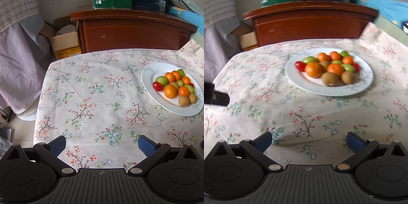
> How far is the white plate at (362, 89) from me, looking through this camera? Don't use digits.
twenty centimetres
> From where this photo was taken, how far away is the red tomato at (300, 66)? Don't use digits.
twenty-five centimetres
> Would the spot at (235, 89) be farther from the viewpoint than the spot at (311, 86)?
yes
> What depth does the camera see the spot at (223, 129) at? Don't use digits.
seventeen centimetres
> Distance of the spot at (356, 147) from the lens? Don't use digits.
ten centimetres
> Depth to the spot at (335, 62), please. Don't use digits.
twenty-five centimetres
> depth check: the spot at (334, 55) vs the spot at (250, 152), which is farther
the spot at (334, 55)
